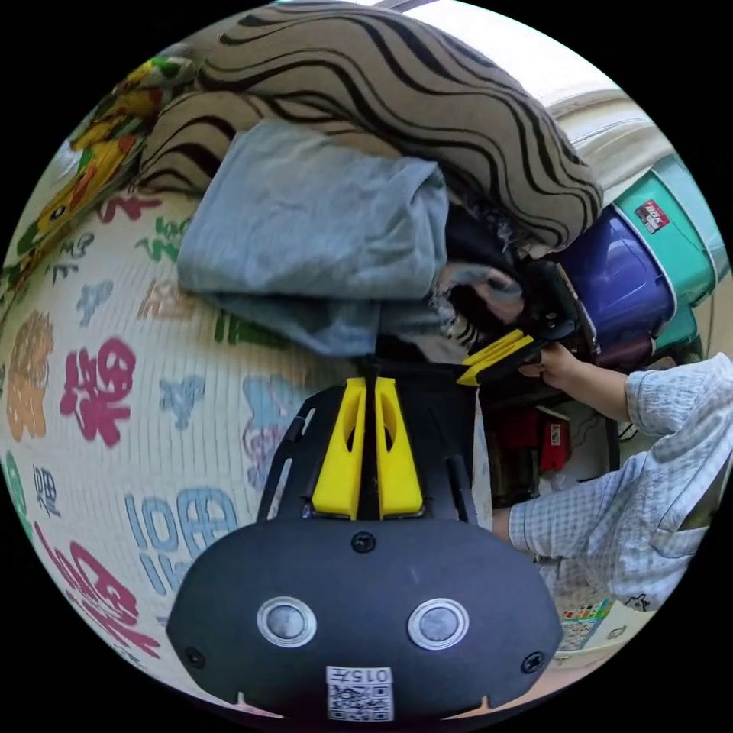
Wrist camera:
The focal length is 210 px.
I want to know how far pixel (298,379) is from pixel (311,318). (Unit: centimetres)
Best guess: 7.8 cm.
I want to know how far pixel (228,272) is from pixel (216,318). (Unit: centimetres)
Best guess: 7.4 cm.
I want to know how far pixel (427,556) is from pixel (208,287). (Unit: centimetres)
Best guess: 25.3 cm.
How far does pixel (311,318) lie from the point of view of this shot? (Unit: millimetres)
The depth is 216 mm.
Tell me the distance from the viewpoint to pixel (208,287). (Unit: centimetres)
I'd estimate 16.7 cm.
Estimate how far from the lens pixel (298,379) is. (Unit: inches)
Approximately 9.9 in.
